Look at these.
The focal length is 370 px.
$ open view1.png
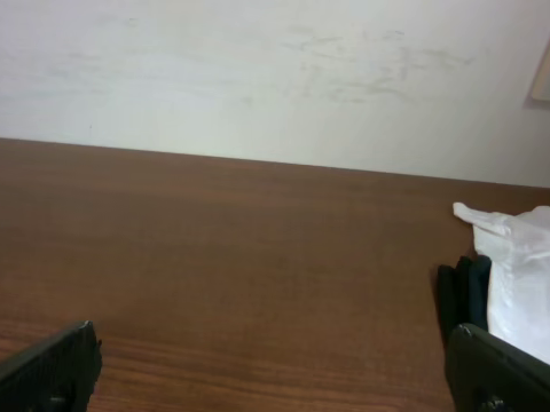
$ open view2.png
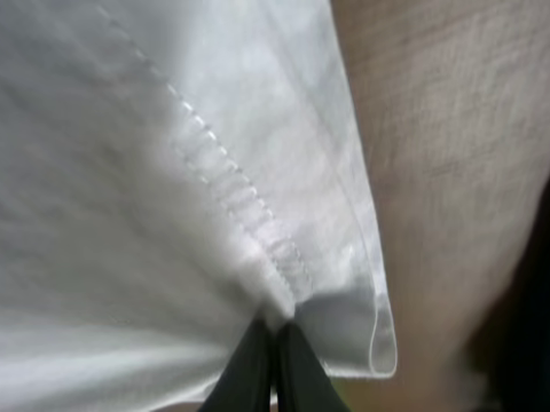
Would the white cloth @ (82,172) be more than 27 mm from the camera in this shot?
yes
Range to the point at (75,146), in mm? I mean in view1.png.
The camera is 637 mm from the point at (75,146).
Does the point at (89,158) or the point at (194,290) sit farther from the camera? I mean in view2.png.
I'd go with the point at (194,290).
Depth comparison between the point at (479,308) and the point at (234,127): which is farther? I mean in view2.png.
The point at (479,308), it's more distant.
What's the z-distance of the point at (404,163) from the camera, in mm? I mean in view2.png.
Its depth is about 71 mm.
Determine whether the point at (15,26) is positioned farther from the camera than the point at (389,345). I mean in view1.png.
yes
